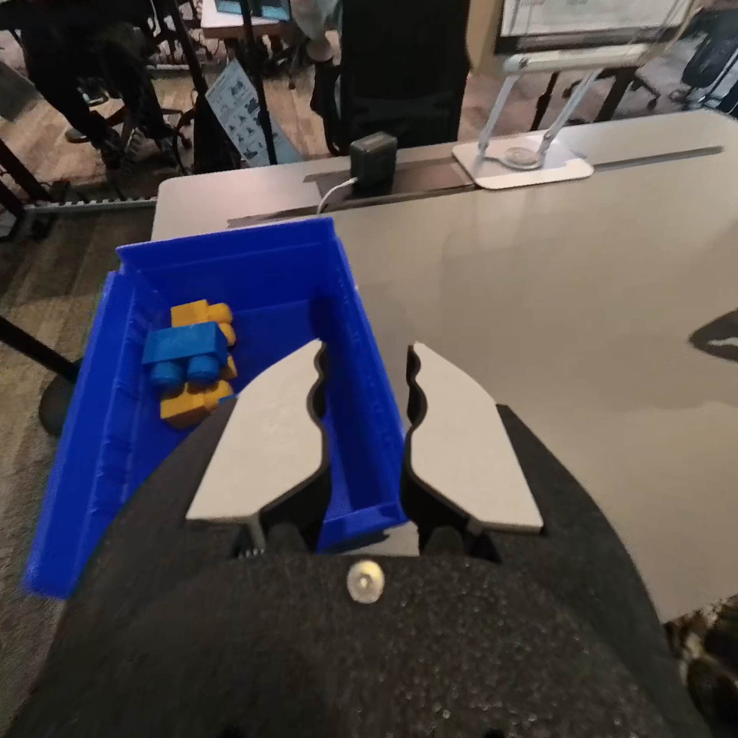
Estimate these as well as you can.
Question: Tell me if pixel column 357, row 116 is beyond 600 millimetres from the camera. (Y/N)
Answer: Y

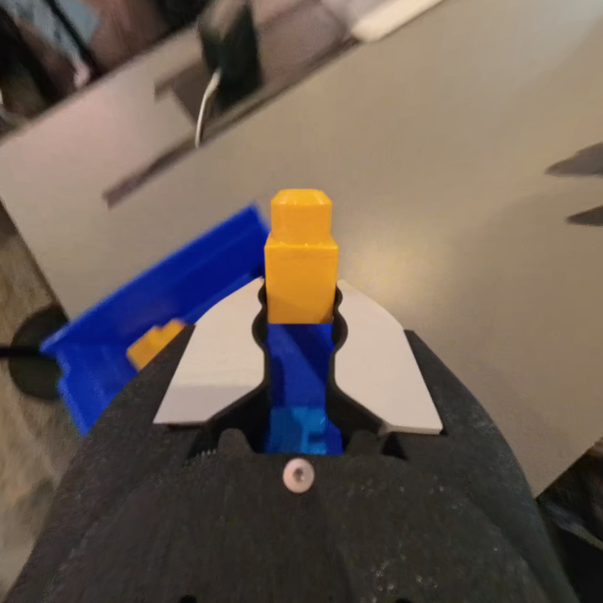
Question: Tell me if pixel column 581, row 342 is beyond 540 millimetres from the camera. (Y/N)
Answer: N

